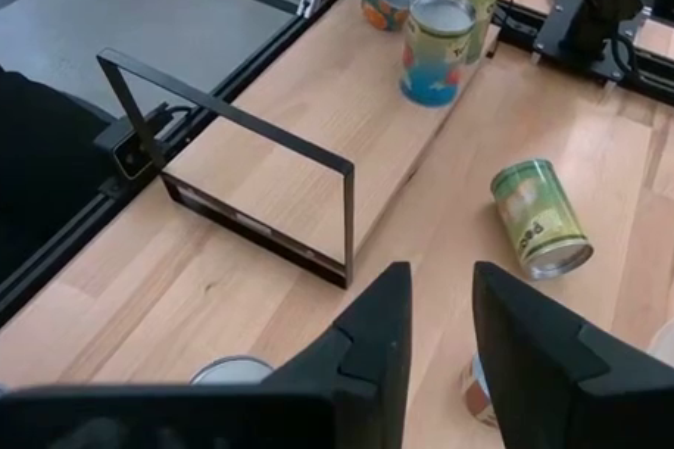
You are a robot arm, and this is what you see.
If the green-labelled can at (x=543, y=230) were turned to face the silver-topped can at (x=439, y=25), would it be facing to the left or right in the photo? Answer: Left
A tray lid slides in from the camera's right side. Which is hidden first: the silver-topped can at (x=439, y=25) or the green-labelled can at (x=543, y=230)? Answer: The green-labelled can
Which of the green-labelled can at (x=543, y=230) or the silver-topped can at (x=439, y=25) survives longer if the picture is cropped downward from its top? Answer: The green-labelled can
